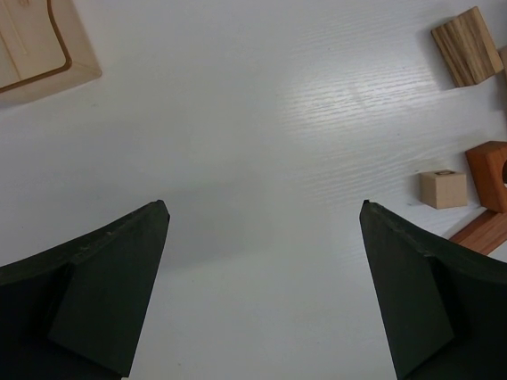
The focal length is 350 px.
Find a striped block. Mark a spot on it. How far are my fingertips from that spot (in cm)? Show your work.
Where the fingertips would meet: pixel (261, 210), depth ≈ 14.9 cm
Striped block: pixel (470, 45), depth ≈ 29.4 cm
Forward = object depth - fingertip depth = 29.4 - 14.9 = 14.5 cm
Right of the fingertips ≈ 17.0 cm
Down from the fingertips ≈ -12.1 cm
Distance = √(forward² + right² + down²) = √(14.5² + 17.0² + (-12.1)²) = 25.4 cm
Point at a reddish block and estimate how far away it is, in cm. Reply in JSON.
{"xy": [493, 176], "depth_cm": 31.2}
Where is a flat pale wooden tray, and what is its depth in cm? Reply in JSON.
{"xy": [29, 32], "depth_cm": 28.8}
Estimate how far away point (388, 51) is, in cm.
31.8
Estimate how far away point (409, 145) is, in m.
0.330
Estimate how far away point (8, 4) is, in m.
0.284
